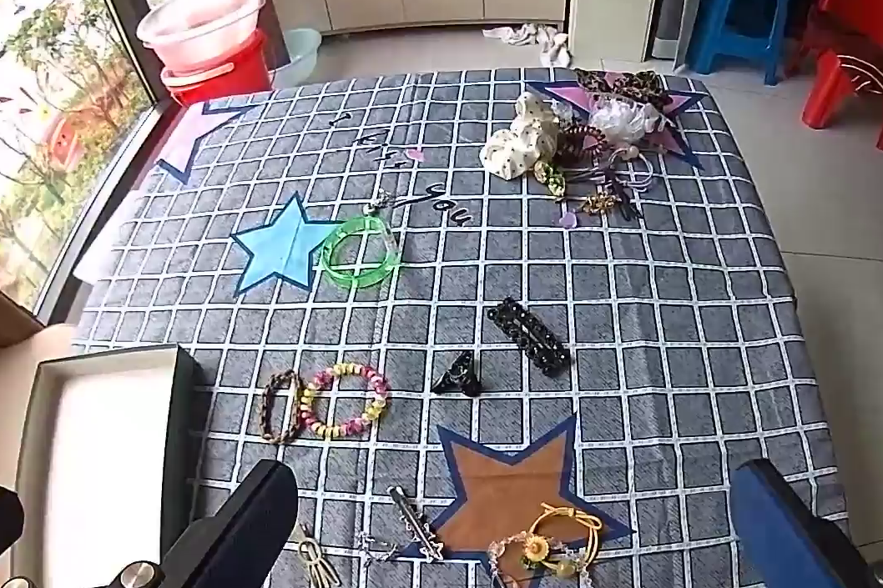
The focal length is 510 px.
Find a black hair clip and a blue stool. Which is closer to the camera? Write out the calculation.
Black hair clip: pixel (530, 336), depth ~ 43.1 cm
Blue stool: pixel (743, 13), depth ~ 143.3 cm
Compare the depths: 43.1 < 143.3
Closer to the camera: black hair clip
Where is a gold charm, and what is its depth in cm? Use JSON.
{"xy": [319, 557], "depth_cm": 33.4}
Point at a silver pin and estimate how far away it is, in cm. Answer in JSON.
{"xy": [415, 524], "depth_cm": 35.1}
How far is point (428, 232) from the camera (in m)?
0.495
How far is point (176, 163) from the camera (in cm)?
56.7
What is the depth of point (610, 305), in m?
0.452
